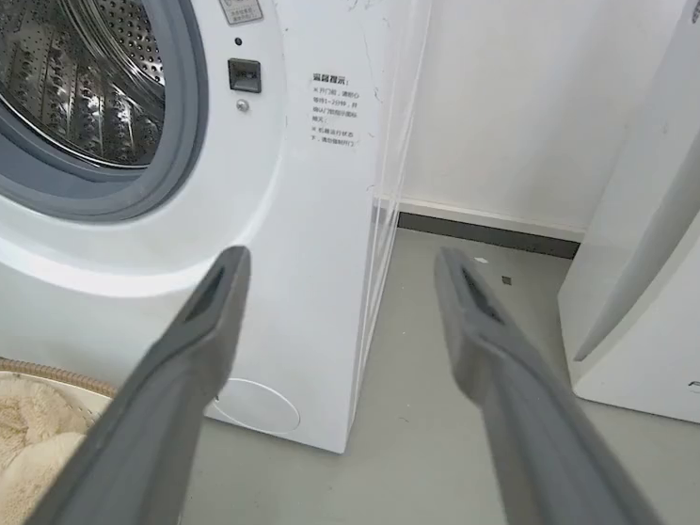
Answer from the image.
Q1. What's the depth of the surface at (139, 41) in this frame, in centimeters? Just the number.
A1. 61.9

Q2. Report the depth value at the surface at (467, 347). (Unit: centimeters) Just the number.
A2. 9.0

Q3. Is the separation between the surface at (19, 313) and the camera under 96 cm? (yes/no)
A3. yes

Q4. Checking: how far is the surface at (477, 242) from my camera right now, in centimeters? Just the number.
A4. 96.1

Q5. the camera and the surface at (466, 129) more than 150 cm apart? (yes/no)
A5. no

